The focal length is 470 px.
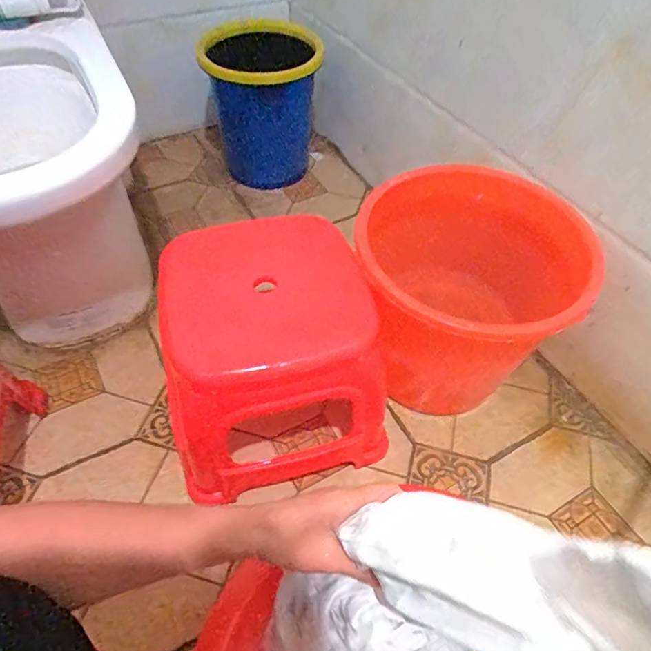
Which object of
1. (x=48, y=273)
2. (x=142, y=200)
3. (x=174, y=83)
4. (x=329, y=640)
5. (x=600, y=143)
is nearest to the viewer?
(x=329, y=640)

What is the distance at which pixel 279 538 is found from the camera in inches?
14.07

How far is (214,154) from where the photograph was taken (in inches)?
42.90

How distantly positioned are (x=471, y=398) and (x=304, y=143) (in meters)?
0.65

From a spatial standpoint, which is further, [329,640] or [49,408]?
[49,408]

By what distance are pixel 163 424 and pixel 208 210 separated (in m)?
0.55

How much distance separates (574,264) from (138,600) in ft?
2.35

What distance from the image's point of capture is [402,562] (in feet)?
0.99

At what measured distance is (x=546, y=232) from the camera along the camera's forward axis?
2.151 ft

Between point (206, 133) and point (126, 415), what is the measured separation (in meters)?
0.69

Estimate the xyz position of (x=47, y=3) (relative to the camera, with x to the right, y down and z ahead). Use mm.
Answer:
(-399, -461, 672)

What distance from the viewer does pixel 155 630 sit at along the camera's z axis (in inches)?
22.67

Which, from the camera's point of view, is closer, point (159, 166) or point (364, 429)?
point (364, 429)

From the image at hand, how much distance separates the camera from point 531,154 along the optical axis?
27.43 inches

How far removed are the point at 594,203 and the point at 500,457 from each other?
0.40 meters

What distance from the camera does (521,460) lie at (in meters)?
0.74

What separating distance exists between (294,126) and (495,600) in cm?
93.0

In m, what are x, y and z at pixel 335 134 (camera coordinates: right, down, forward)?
(0.026, -0.478, 1.180)

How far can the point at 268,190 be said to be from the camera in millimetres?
1097

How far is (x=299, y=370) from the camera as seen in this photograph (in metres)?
0.52

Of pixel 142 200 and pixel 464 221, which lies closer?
pixel 464 221

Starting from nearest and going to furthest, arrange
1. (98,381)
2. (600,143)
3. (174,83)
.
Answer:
(600,143) < (98,381) < (174,83)

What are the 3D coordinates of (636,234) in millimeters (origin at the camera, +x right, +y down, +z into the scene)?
(419, -123, 636)
